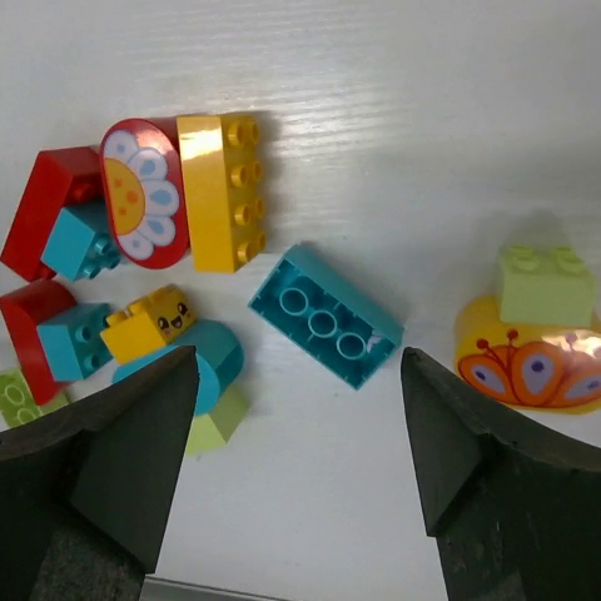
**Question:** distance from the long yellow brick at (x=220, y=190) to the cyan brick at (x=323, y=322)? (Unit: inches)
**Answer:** 2.9 inches or so.

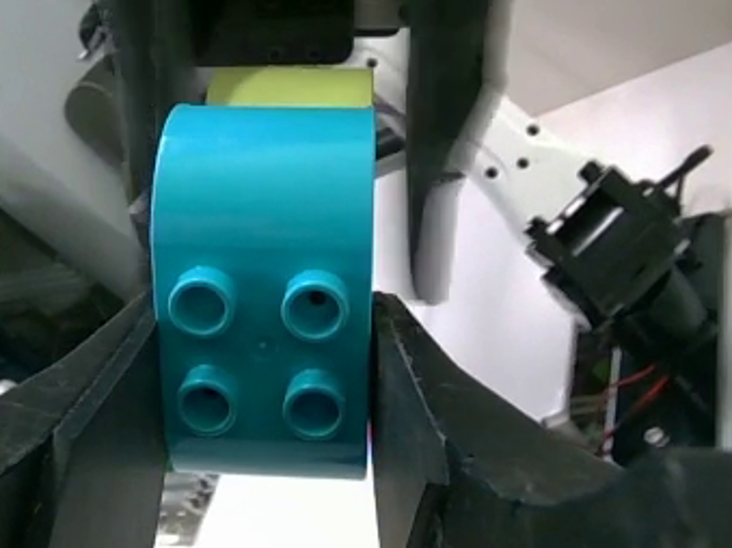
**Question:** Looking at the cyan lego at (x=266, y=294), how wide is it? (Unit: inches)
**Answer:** Looks like 1.2 inches.

